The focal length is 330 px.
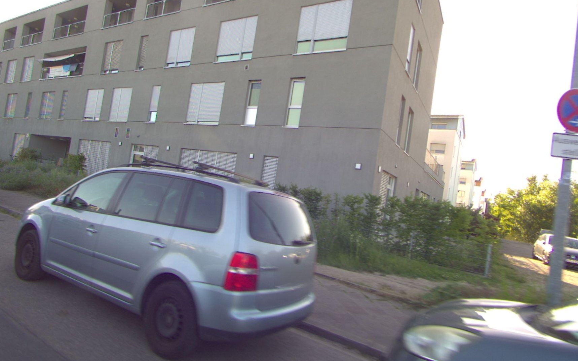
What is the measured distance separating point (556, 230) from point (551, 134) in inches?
1681

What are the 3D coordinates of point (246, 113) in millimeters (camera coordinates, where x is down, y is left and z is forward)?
(-3565, 2367, 18335)

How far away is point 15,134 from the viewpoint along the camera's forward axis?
108 feet

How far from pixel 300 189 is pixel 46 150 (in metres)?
31.2

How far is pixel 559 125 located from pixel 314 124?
39.4ft

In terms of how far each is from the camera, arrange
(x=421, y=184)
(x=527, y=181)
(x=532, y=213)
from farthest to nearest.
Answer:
(x=527, y=181) → (x=532, y=213) → (x=421, y=184)

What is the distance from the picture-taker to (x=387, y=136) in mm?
15228

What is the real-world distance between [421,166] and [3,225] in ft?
72.6

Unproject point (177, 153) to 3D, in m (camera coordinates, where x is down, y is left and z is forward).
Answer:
(-1.59, 6.90, 20.54)

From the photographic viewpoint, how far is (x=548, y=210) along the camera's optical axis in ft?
120

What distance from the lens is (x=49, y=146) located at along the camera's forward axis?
32570mm

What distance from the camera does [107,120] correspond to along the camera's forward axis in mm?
24855

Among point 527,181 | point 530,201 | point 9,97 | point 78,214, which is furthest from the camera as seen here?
point 527,181

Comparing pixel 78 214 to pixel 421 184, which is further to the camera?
pixel 421 184

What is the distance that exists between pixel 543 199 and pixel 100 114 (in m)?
45.6

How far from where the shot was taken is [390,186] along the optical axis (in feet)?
58.0

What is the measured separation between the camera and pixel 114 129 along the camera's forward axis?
2428 cm

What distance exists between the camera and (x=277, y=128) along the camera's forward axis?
16.9m

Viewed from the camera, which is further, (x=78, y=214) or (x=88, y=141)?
(x=88, y=141)

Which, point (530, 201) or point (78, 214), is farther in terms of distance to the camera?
point (530, 201)

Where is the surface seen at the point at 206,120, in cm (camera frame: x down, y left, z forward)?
(-343, 488, 1965)

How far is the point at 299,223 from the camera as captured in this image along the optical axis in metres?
3.55

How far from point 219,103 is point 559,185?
1534 inches
